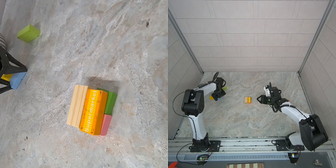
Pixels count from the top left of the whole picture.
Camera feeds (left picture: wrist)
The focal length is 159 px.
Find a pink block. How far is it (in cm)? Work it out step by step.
Pixel: (106, 124)
Edges: (103, 136), (108, 115)
Size in pixels = sqrt((108 - 103)**2 + (136 - 115)**2) = 22 px
Real size ~ 3.0 cm
Distance = focal length * real size / size in pixels = 159 * 3.0 / 22 = 21.7 cm
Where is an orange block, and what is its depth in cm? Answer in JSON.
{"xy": [93, 112], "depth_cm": 21.9}
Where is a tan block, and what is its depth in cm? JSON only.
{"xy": [77, 105], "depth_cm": 24.1}
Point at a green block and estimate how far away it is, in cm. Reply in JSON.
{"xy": [111, 102], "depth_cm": 22.7}
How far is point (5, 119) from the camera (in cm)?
45.7
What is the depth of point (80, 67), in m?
0.294
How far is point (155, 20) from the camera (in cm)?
21.5
